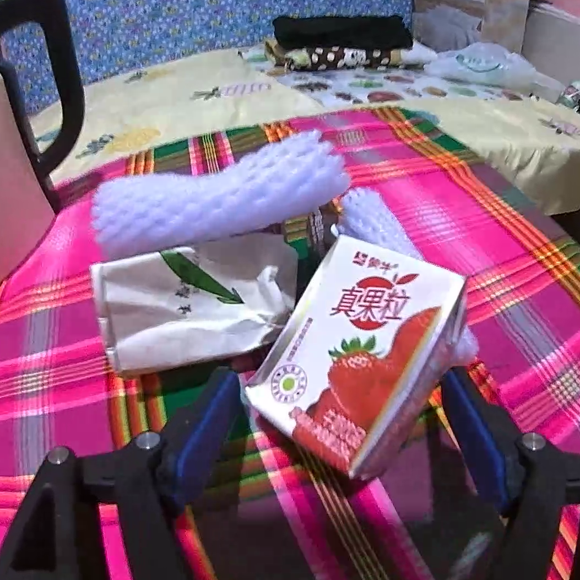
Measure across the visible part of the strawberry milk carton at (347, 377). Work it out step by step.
Physical span ≈ 6.7 cm
Edge pixels: (305, 447), (418, 260)
Span in pixels = √((418 - 305)² + (447 - 260)²) = 218 px
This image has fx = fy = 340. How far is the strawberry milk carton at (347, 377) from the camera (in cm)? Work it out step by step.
Depth = focal length · physical span / span in pixels = 340 · 6.7 / 218 = 10.4 cm
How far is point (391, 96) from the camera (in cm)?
65.4
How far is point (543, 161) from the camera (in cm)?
56.1
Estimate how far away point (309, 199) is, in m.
0.12
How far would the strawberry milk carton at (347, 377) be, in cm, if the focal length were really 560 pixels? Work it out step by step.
Depth = focal length · physical span / span in pixels = 560 · 6.7 / 218 = 17.2 cm
